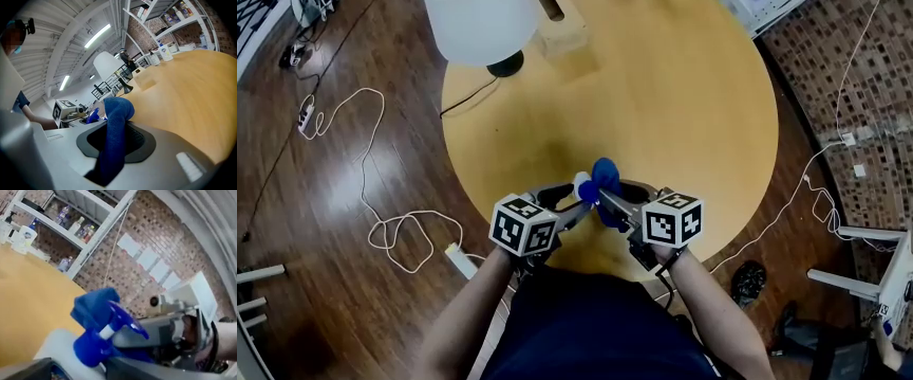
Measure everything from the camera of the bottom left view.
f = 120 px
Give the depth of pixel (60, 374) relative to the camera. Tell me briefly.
About 7.3 cm.
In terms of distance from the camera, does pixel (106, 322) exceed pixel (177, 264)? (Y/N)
N
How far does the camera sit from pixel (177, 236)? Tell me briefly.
It's 180.3 cm away.
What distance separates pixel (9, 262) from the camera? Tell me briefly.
The camera is 32.2 cm from pixel (9, 262).
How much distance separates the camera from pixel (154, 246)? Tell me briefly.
Its depth is about 174.2 cm.
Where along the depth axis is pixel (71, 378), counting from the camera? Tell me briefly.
7.1 cm or so.
